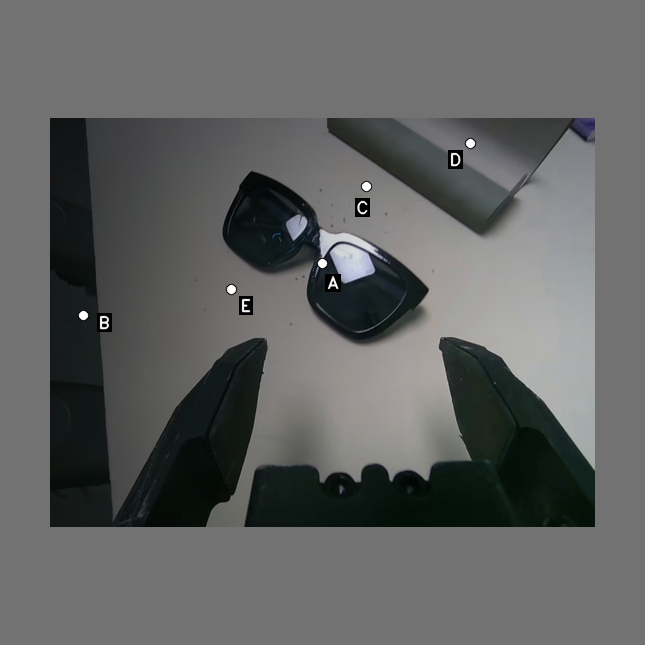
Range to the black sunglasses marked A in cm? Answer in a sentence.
In camera coordinates, the black sunglasses marked A has a depth of 19.9 cm.
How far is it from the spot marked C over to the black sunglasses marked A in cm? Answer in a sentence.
From the spot marked C to the black sunglasses marked A it is 8.8 cm.
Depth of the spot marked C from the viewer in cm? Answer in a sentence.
Looking through the camera, the spot marked C is about 24.8 cm away.
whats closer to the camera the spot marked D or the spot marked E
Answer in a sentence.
From the camera's viewpoint, the closer of the spot marked D and the spot marked E is the spot marked E.
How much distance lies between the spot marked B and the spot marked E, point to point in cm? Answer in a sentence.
distance from the spot marked B to the spot marked E is roughly 117.6 cm
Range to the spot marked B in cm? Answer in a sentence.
The distance between the camera and the spot marked B comes out to 111.3 cm.
